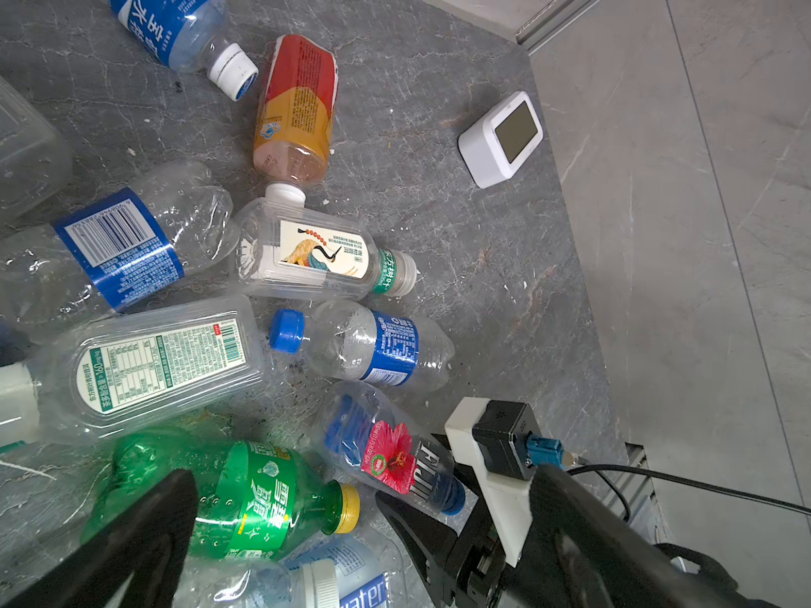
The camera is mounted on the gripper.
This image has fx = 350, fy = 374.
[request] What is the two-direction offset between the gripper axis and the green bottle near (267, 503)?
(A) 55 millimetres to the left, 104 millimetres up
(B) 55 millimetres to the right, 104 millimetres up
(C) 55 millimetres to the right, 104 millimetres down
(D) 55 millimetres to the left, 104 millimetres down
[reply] (D)
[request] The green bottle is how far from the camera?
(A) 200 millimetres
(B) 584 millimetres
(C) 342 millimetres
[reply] (A)
